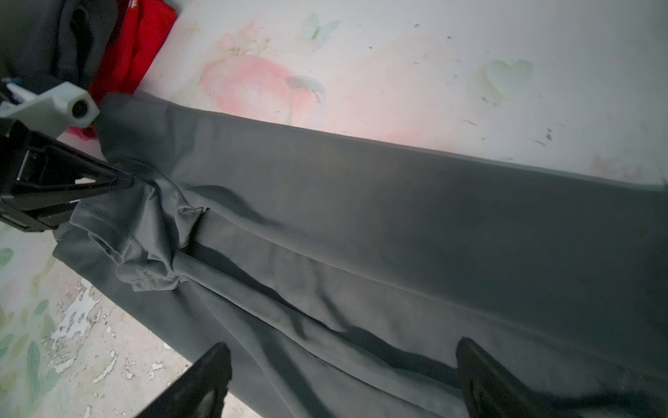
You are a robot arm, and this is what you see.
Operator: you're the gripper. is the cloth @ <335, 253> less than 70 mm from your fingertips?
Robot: No.
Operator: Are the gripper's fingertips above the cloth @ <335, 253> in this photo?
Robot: No.
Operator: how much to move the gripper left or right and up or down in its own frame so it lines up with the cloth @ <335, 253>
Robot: Left: 1 mm; down: 29 mm.
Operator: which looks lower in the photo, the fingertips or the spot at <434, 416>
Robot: The spot at <434, 416>.
